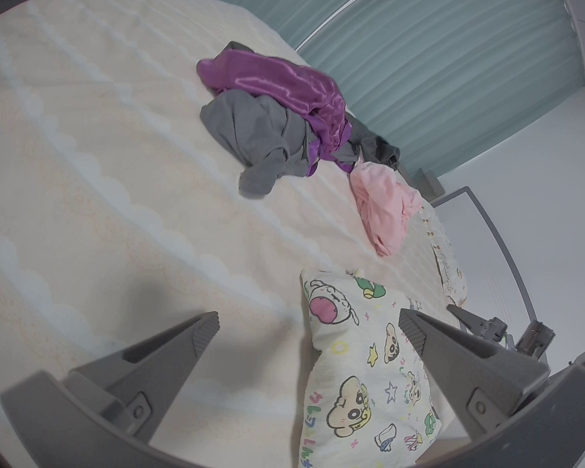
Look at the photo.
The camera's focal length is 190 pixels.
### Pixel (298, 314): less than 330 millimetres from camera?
yes

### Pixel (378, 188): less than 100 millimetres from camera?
no

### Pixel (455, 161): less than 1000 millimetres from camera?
no

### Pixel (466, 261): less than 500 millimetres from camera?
no

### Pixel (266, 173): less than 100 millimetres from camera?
no

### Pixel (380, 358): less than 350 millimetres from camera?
yes

